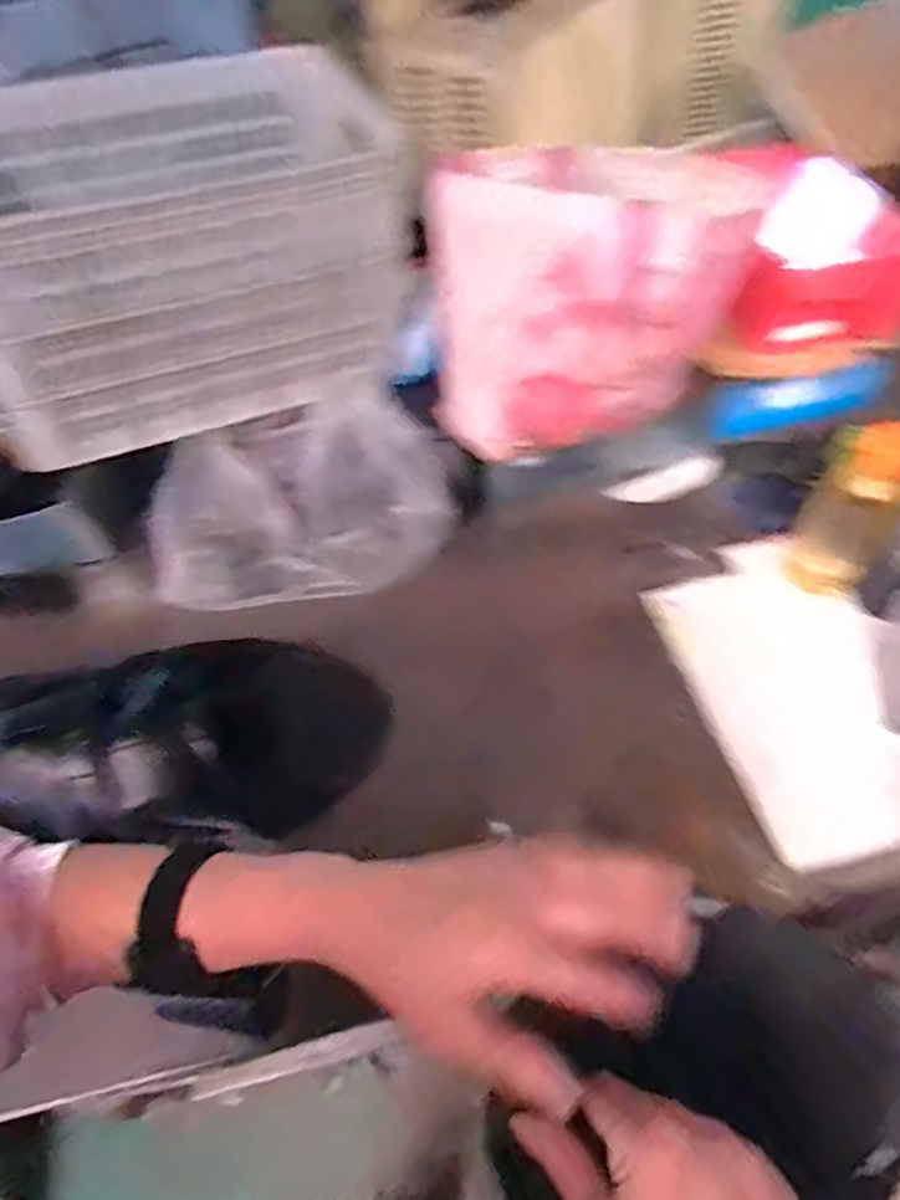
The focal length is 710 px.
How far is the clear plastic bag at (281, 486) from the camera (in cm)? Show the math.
Edges: (150, 559), (446, 468)
Real size ≈ 40.1 cm
Apparent size = √((446 − 150)² + (559 − 468)²) = 310 px
Distance = focal length × real size / apparent size = 710 × 40.1 / 310 = 91.8 cm
